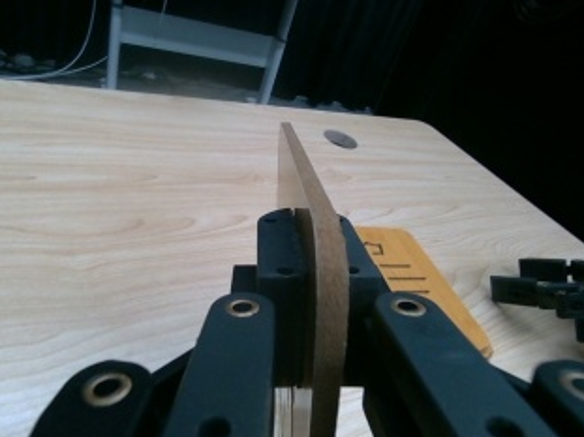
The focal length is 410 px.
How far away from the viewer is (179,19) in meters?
1.562

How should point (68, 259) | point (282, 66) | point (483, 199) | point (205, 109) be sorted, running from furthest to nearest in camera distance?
point (282, 66) > point (483, 199) > point (205, 109) > point (68, 259)

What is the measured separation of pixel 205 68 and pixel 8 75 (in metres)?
0.828

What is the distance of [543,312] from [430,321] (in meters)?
0.404

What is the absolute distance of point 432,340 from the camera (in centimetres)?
6.6

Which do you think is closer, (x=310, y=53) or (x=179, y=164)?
(x=179, y=164)

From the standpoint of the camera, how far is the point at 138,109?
44.2cm

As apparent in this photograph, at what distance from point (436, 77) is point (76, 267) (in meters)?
1.368

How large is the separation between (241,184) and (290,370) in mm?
324

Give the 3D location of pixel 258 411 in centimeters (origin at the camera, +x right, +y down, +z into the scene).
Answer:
(-0.4, 2.4, 5.0)

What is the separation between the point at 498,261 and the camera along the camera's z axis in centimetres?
45.1

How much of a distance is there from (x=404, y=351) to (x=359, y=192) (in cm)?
41.1

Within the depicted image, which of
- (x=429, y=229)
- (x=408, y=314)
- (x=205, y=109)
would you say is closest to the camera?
(x=408, y=314)

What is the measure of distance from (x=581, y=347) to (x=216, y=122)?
0.427m

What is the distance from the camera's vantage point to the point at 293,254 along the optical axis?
91 millimetres

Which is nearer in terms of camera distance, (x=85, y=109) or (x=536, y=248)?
(x=85, y=109)

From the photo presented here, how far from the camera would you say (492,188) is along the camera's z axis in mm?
612

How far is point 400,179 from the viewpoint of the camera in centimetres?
53.1

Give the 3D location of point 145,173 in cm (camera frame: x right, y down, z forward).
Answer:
(-13.3, -4.1, 36.0)

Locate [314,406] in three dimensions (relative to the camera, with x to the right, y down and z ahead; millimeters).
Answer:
(4, 32, 70)

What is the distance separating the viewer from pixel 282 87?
6.914 ft

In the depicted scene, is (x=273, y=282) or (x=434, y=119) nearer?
(x=273, y=282)

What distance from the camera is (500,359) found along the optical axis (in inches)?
13.03
